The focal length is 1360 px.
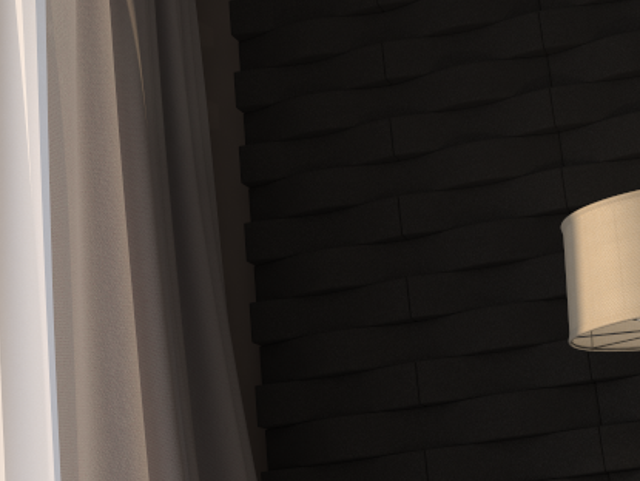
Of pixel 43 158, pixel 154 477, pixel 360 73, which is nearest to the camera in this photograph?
pixel 154 477

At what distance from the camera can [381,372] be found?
10.5ft

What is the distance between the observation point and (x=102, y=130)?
2.67m

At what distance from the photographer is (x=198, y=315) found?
10.0 feet

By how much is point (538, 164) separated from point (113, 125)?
3.46 feet

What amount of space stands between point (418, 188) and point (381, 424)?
0.57m

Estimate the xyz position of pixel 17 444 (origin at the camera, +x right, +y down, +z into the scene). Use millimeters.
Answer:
(-483, 325, 2279)

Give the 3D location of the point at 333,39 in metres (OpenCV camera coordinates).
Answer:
(0.04, -0.51, 3.41)

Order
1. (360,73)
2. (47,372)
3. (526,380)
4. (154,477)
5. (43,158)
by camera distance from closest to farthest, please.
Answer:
(47,372), (154,477), (43,158), (526,380), (360,73)

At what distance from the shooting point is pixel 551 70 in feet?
10.6

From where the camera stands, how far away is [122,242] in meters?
2.62

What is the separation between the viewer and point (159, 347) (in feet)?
8.67

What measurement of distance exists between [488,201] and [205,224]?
0.68 metres

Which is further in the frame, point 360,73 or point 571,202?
point 360,73

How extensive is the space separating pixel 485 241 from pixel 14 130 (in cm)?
123

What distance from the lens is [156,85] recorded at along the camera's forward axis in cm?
312

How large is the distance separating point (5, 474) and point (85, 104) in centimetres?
76

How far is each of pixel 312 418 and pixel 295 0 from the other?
3.50ft

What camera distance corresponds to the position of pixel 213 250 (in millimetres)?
3299

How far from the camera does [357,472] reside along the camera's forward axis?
320cm

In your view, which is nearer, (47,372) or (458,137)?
(47,372)

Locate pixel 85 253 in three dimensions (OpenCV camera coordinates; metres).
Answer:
(-0.43, 0.02, 2.58)

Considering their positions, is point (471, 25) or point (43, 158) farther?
point (471, 25)
